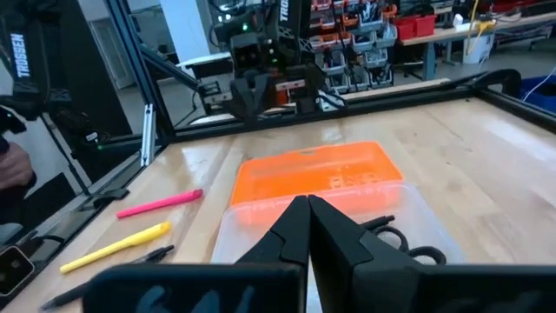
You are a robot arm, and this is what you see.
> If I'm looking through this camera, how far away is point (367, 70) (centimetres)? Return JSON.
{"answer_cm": 210.2}
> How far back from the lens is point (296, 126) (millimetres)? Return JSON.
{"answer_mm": 643}
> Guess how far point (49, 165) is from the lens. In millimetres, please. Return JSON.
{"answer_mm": 2129}
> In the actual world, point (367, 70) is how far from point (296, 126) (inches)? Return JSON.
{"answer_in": 66.4}
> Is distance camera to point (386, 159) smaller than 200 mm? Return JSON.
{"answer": false}
